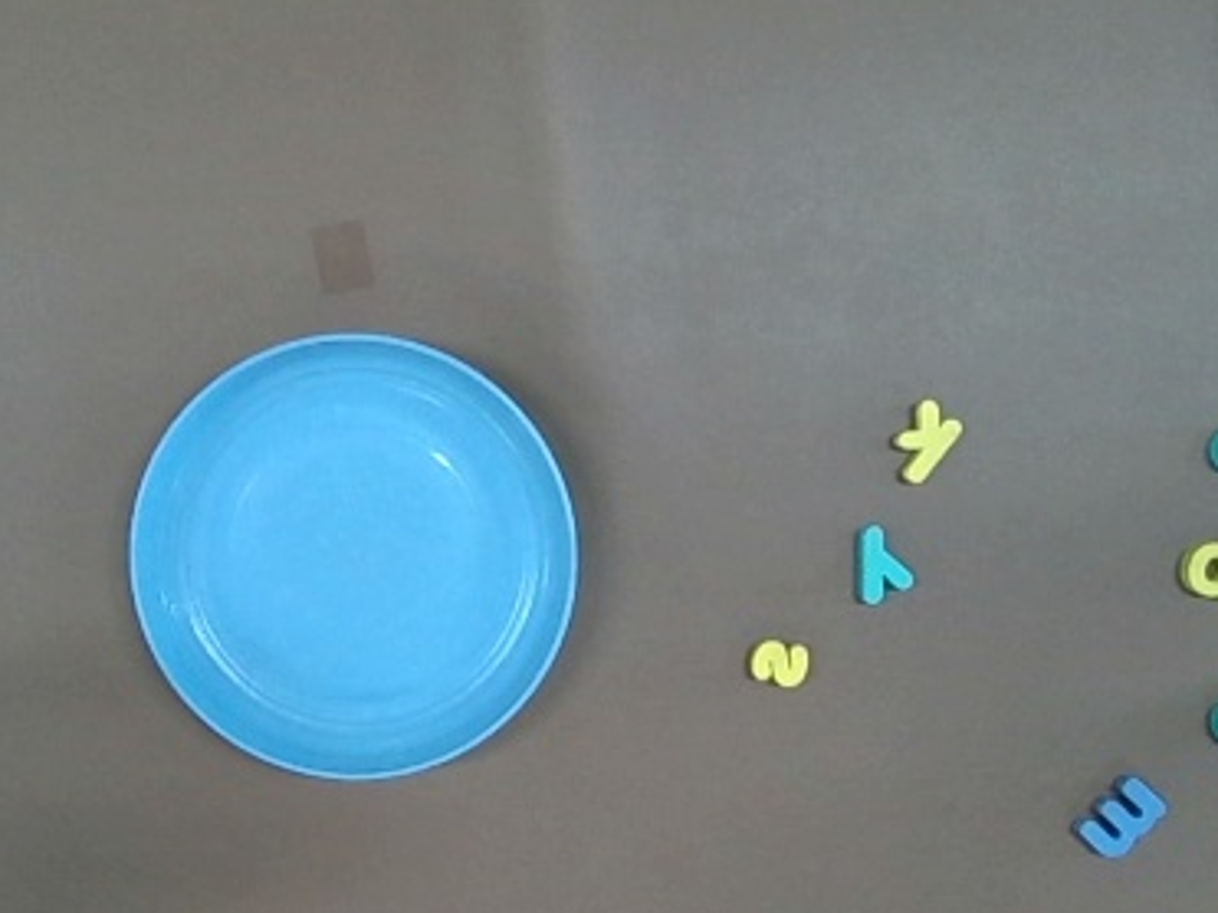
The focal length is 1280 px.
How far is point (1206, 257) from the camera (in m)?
0.56
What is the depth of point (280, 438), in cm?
57.2
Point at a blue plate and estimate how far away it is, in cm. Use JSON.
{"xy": [349, 556], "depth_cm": 57.9}
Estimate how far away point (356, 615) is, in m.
0.58
